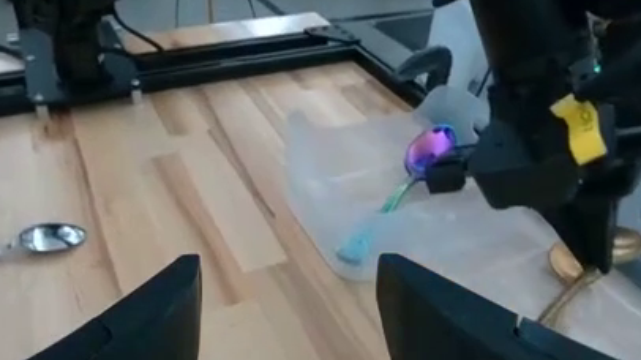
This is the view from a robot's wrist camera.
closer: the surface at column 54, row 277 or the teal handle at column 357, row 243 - The surface at column 54, row 277.
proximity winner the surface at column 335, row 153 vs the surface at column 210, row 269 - The surface at column 210, row 269.
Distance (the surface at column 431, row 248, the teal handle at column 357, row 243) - 6.4 centimetres.
